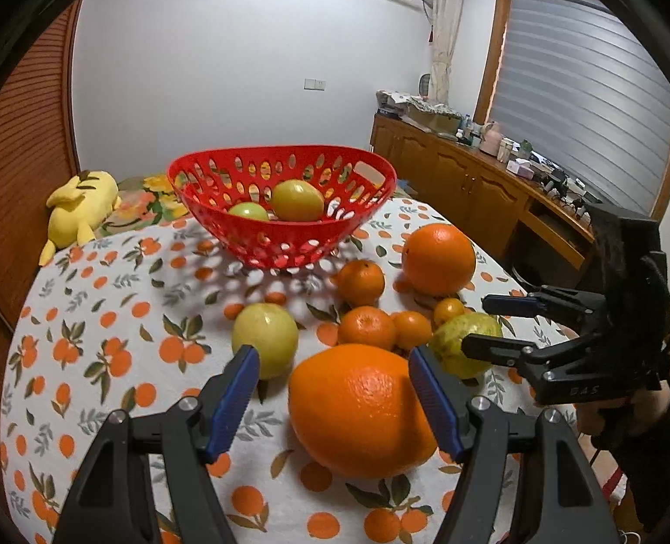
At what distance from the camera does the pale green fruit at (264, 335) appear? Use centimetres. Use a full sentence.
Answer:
The camera is separated from the pale green fruit at (264, 335) by 16.5 centimetres.
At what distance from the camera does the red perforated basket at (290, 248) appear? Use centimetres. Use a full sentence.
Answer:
The camera is separated from the red perforated basket at (290, 248) by 22.5 centimetres.
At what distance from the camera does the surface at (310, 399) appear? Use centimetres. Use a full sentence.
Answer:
The camera is separated from the surface at (310, 399) by 11.8 centimetres.
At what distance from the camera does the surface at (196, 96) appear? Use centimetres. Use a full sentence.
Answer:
The camera is separated from the surface at (196, 96) by 140.4 centimetres.
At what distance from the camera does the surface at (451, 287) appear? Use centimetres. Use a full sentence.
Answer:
The camera is separated from the surface at (451, 287) by 24.8 centimetres.
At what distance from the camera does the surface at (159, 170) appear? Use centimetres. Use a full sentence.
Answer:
The camera is separated from the surface at (159, 170) by 162.3 centimetres.
